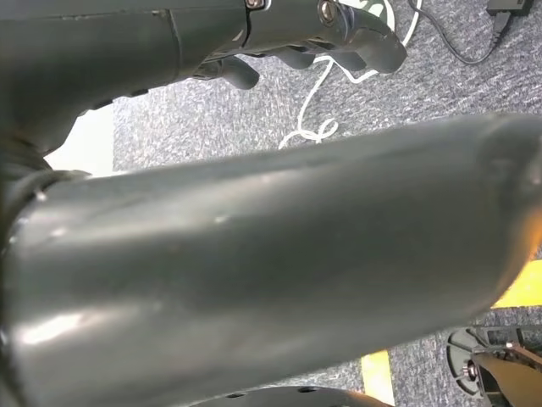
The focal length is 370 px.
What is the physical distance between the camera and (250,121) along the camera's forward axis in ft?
2.725

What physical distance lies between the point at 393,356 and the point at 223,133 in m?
0.615

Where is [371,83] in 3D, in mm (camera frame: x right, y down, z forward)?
(174, -207, 624)

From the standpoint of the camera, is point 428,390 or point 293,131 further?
point 293,131

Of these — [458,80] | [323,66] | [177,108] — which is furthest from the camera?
[177,108]

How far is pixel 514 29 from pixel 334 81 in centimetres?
29.4

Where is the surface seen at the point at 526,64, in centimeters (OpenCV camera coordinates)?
(33.7, -18.4, 46.1)

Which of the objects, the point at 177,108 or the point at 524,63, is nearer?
the point at 524,63

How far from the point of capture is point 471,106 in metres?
0.502

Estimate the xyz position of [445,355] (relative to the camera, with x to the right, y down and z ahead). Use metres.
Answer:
(0.232, 0.203, 0.471)

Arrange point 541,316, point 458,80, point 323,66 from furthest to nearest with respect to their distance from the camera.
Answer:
point 323,66 > point 458,80 > point 541,316

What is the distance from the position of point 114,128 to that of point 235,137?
2.062 feet

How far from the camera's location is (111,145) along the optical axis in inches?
51.91

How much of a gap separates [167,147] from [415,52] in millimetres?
726

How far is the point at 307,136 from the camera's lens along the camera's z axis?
2.309 feet

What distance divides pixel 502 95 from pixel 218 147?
0.610 meters

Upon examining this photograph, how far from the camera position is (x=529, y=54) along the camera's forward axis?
46.0 centimetres

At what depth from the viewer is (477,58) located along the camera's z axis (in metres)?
0.507

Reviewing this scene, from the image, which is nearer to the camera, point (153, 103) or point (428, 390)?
point (428, 390)

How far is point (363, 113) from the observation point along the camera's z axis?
2.052ft

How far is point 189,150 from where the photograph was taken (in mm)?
989

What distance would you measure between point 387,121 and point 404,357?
0.363 meters

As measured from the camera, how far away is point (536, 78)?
1.474 feet
